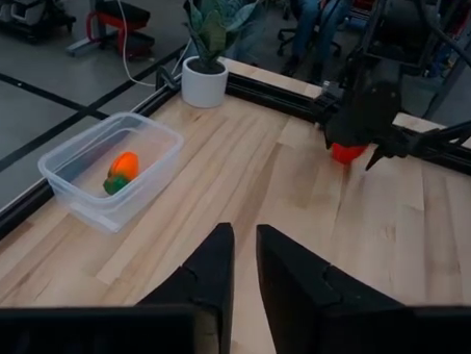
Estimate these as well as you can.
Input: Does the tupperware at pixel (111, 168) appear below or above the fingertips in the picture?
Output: The tupperware at pixel (111, 168) appears above the fingertips in the picture.
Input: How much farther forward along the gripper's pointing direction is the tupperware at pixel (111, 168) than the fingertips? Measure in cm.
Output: Estimated 37.0 cm.
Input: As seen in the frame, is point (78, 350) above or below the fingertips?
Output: Point (78, 350) appears below the fingertips in the frame.
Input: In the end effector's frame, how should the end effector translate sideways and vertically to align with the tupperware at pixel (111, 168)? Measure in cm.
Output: Move the gripper 16.2 cm left and 8.9 cm down.
